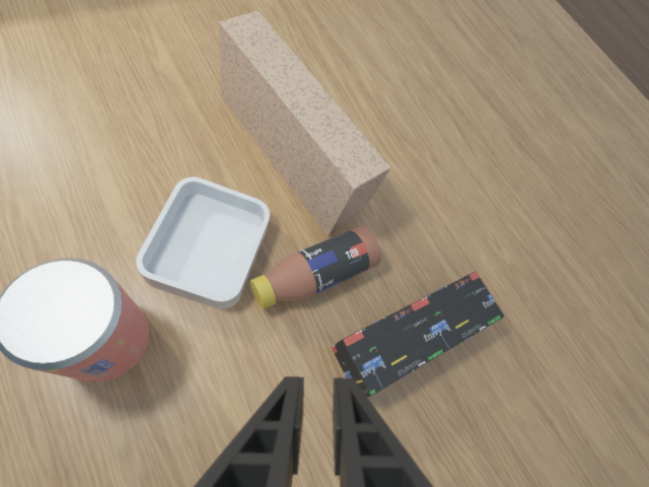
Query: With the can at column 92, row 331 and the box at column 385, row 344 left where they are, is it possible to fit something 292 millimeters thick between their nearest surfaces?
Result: no
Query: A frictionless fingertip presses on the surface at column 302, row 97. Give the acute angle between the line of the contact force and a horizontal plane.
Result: around 90°
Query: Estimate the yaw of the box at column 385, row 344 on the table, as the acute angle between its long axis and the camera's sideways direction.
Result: around 27°
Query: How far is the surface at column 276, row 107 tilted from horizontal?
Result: around 90°
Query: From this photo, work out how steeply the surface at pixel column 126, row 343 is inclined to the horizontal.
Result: around 90°
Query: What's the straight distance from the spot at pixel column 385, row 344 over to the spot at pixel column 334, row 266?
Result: around 87 millimeters
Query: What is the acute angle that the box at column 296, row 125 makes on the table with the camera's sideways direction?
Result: around 52°
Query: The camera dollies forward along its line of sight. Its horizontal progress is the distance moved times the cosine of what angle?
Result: around 63°
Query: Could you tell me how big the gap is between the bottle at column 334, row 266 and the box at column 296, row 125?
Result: around 11 millimeters
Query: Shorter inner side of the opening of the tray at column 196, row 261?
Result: around 89 millimeters
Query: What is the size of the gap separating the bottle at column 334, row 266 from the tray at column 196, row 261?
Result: around 5 millimeters
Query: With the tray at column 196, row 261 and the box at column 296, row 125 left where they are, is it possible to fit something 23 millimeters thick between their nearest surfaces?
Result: yes
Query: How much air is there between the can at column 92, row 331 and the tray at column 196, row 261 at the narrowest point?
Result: around 22 millimeters
